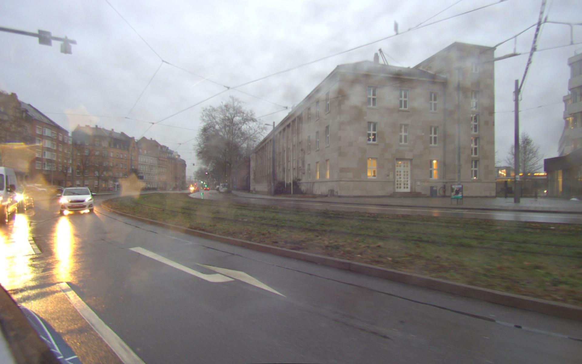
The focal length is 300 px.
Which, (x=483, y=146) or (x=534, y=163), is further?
(x=534, y=163)

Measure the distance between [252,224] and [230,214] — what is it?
4594 millimetres

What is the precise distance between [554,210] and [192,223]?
1706 centimetres

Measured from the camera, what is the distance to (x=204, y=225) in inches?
408

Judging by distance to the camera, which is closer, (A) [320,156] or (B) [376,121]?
(B) [376,121]

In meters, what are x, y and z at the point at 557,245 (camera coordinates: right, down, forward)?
(6.17, 1.42, 6.89)

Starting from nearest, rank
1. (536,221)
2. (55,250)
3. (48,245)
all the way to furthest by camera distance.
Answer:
(55,250) → (48,245) → (536,221)

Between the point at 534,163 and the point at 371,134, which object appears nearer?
the point at 371,134

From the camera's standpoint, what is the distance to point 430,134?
31759 mm

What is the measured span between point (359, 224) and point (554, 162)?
1976 inches

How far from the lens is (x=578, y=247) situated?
6627 mm

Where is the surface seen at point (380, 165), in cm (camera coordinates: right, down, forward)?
(944, -151, 3031)

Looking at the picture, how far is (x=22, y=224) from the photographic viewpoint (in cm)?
1233

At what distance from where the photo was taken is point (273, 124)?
121 ft

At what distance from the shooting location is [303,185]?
40.7 meters

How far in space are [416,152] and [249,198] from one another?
62.5ft

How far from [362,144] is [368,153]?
1128mm

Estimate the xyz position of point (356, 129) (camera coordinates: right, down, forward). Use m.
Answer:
(6.87, -4.88, 29.77)

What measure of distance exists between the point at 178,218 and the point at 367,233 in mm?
8171

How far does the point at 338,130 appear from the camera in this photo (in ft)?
96.4

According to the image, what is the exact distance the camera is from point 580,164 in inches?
1423

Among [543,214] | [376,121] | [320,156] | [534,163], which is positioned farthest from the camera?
[534,163]

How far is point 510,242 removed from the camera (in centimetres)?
705
